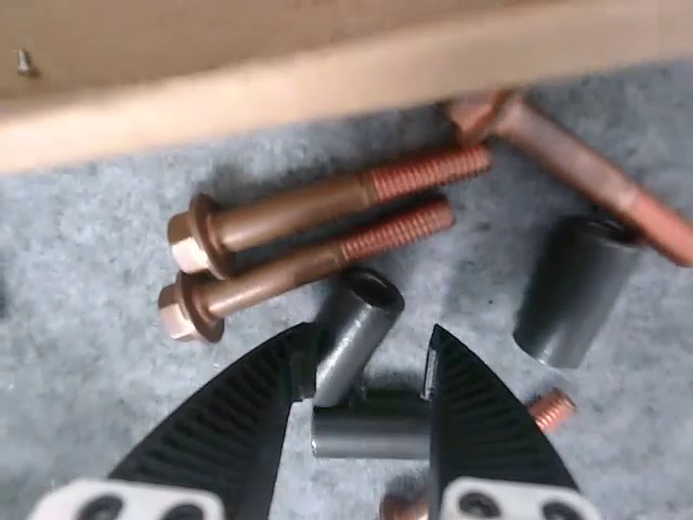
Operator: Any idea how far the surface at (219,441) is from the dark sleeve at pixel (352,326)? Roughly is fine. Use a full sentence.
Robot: The segment joining the surface at (219,441) and the dark sleeve at pixel (352,326) has a length of 4 centimetres.
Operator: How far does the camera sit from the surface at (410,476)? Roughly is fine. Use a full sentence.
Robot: The camera is separated from the surface at (410,476) by 16 centimetres.
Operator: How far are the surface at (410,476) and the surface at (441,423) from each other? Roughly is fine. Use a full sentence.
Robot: The surface at (410,476) and the surface at (441,423) are 7 centimetres apart.
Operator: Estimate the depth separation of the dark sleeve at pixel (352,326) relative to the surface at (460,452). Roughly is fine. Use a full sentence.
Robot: The camera's distance to the dark sleeve at pixel (352,326) is greater than its distance to the surface at (460,452) by 3 centimetres.
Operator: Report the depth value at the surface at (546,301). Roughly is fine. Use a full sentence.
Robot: From where the picture was taken, the surface at (546,301) is about 11 centimetres away.
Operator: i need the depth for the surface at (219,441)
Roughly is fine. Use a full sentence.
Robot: The distance from the camera to the surface at (219,441) is 9 centimetres.
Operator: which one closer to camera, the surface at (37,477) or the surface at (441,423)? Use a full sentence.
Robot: Between the surface at (37,477) and the surface at (441,423), the one that comes first in depth is the surface at (441,423).
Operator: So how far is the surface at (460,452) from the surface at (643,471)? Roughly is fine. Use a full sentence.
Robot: The 3D distance between the surface at (460,452) and the surface at (643,471) comes to 11 centimetres.
